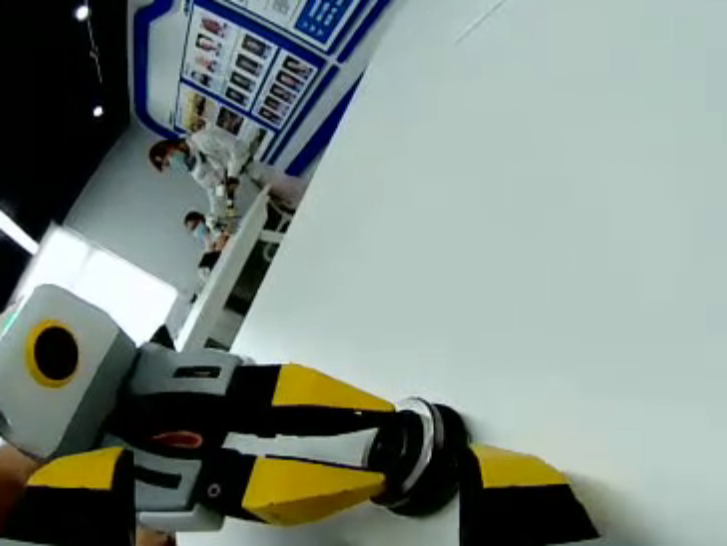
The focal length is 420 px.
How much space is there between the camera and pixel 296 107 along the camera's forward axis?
310.8cm

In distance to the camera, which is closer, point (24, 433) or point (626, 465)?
point (626, 465)

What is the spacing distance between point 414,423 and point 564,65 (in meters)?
0.194

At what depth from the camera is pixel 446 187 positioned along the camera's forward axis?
0.853 ft

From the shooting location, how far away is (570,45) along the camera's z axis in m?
0.192

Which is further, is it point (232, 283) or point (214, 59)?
point (214, 59)

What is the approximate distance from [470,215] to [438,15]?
44.5 centimetres

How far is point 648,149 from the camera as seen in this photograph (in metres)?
0.122

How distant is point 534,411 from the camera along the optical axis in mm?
122

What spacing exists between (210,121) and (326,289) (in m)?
3.735

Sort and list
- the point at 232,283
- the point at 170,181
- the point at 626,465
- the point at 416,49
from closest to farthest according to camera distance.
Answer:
the point at 626,465 < the point at 416,49 < the point at 232,283 < the point at 170,181

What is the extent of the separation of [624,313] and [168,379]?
0.592 feet

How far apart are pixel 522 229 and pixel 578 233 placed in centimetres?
3.5

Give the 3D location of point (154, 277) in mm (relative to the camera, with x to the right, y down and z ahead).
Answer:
(-1997, 52, 3715)

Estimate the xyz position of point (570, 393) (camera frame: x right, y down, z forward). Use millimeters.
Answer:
(63, 36, 113)

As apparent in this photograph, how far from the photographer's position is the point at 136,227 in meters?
3.728

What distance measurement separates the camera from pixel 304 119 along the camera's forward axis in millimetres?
3207

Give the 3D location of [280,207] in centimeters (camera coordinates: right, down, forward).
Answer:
(-44.9, -36.1, 225.7)

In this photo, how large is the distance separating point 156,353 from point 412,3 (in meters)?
0.882

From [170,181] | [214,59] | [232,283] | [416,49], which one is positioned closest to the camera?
[416,49]

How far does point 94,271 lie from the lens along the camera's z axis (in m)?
3.488

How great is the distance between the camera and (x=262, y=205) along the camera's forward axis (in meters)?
2.013

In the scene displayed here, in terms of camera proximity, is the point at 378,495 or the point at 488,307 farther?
the point at 488,307
